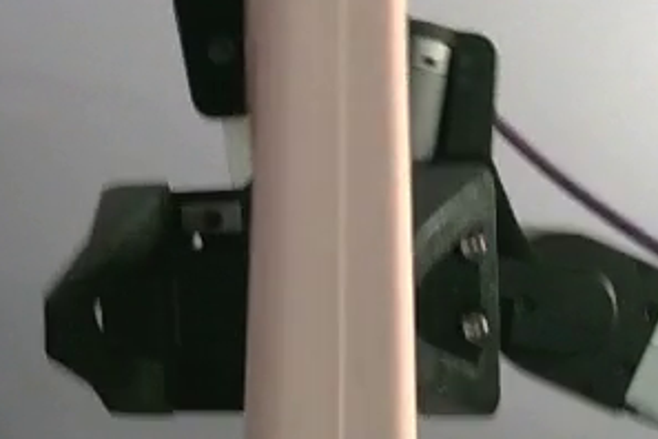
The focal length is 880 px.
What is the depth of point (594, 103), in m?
0.66
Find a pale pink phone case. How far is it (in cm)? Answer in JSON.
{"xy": [333, 422], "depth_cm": 6.6}
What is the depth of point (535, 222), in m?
0.66
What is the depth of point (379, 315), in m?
0.07
